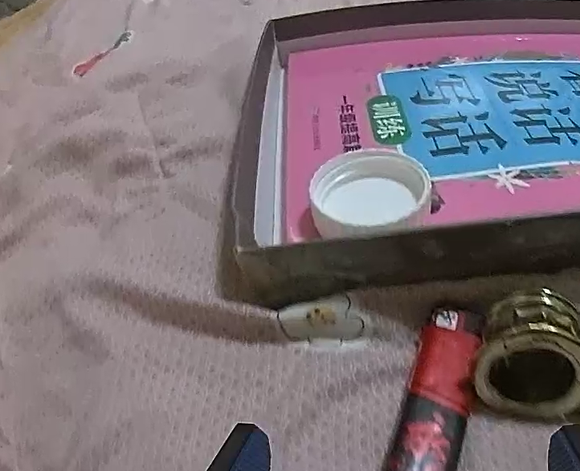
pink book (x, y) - (341, 129)
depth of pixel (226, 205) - 23.7 centimetres
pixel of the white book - Not in this picture
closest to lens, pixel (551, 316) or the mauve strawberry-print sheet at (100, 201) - Pixel (551, 316)
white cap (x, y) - (369, 193)
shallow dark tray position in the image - (502, 241)
